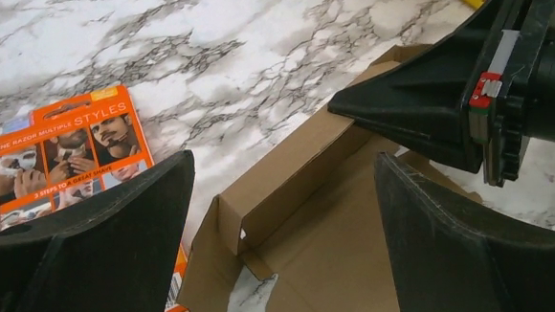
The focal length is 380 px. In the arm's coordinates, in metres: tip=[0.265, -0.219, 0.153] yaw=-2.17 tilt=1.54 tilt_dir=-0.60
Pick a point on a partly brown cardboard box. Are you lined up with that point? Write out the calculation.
Partly brown cardboard box: pixel (303, 211)
Going straight down, the gripper lands at: (279, 263)
Gap right in the image ≈ 0.017 m
Gap up in the image ≈ 0.036 m
Image right, in the arm's axes = (cos(yaw), sin(yaw)) = (cos(-2.17), sin(-2.17)) = (-0.564, -0.826)
Image up, in the arm's axes = (-sin(yaw), cos(yaw)) = (0.826, -0.564)
Move = gap right · image right + gap up · image up = 0.017 · (-0.564, -0.826) + 0.036 · (0.826, -0.564) = (0.020, -0.034) m
Goal = tip + move = (0.265, -0.219) + (0.020, -0.034) = (0.285, -0.253) m
Length of the move = √(0.020² + (-0.034)²) = 0.039 m
Lined up (within 0.02 m)? 0.039 ≥ 0.02, so no
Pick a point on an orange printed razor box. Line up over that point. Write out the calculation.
Orange printed razor box: pixel (63, 152)
Going straight down, the gripper lands at: (279, 263)
Gap right in the image ≈ -0.158 m
Gap up in the image ≈ 0.066 m
Image right, in the arm's axes = (cos(yaw), sin(yaw)) = (cos(-2.17), sin(-2.17)) = (-0.564, -0.826)
Image up, in the arm's axes = (-sin(yaw), cos(yaw)) = (0.826, -0.564)
Move = gap right · image right + gap up · image up = -0.158 · (-0.564, -0.826) + 0.066 · (0.826, -0.564) = (0.144, 0.093) m
Goal = tip + move = (0.265, -0.219) + (0.144, 0.093) = (0.409, -0.126) m
Length of the move = √(0.144² + 0.093²) = 0.171 m
Lined up already (within 0.02 m)? 0.171 ≥ 0.02, so no
